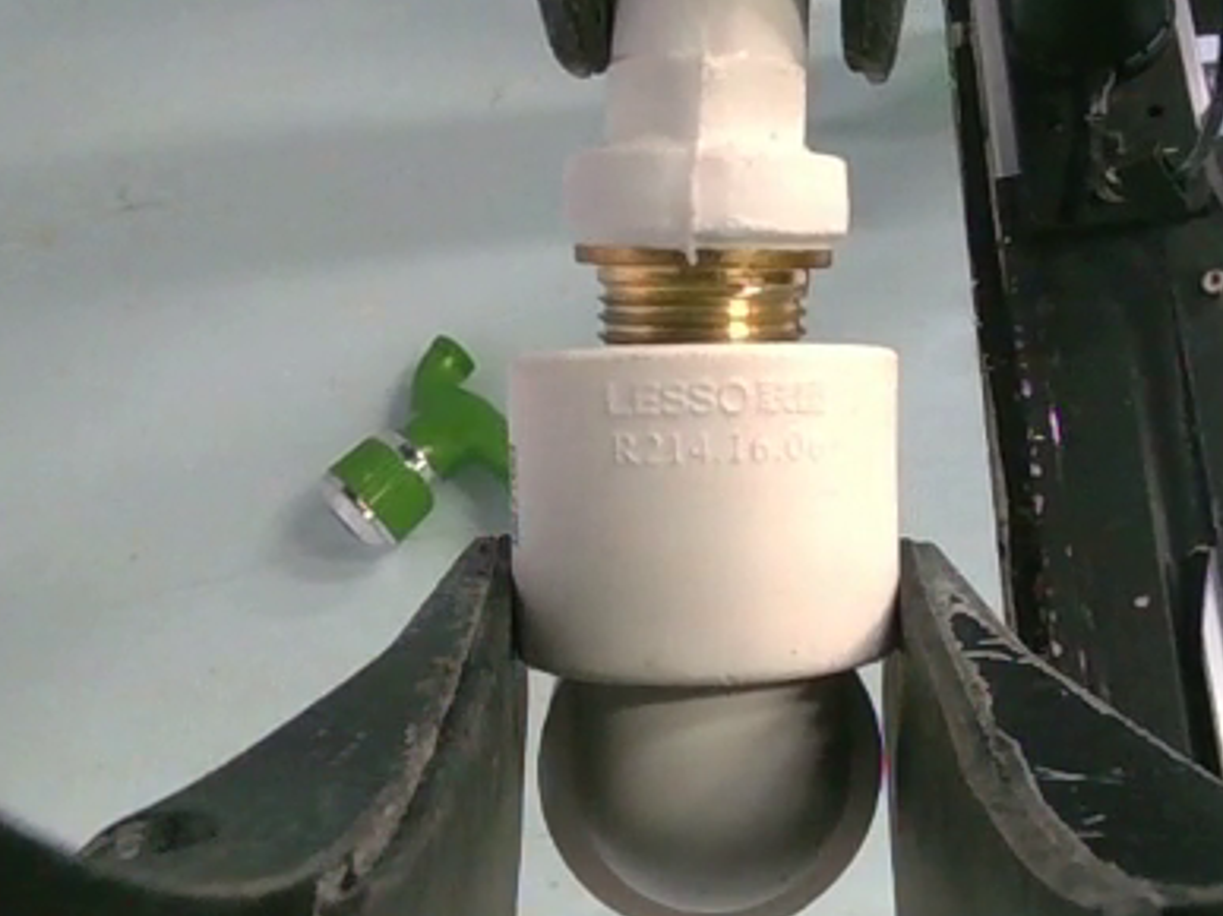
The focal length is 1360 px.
(1) Starting at the green faucet at [390, 472] in the picture, which horizontal direction leads toward the white fitting at [706, 450], right or left?
(A) left (B) right
Solution: B
(2) If I put my fingers on the left side of the white fitting at [706, 450], from the camera's view, are they between the white fitting at [706, 450] and the green faucet at [390, 472]?
(A) no (B) yes
Solution: B
